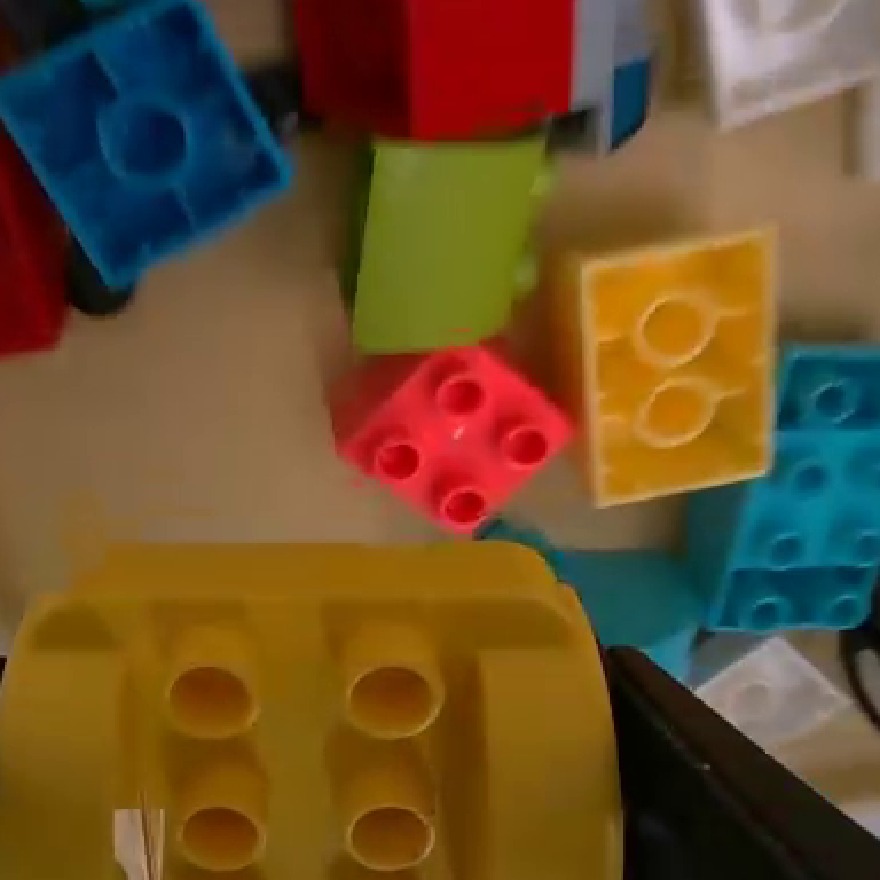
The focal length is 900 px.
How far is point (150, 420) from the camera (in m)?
0.180
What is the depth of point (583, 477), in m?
0.169
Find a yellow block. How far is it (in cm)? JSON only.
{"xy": [303, 736], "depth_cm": 8.2}
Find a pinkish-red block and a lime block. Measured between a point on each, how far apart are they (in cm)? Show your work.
Pinkish-red block: pixel (452, 436), depth ≈ 16.2 cm
Lime block: pixel (438, 257), depth ≈ 14.0 cm
Gap in the image plane ≈ 3.0 cm
Depth gap = 16.2 - 14.0 = 2.2 cm
Total distance = √(gap in the image plane² + depth gap²) = √(3.0² + 2.2²) = 3.7 cm
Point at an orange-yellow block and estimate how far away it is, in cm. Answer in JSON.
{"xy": [670, 370], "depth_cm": 16.0}
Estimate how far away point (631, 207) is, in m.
0.164
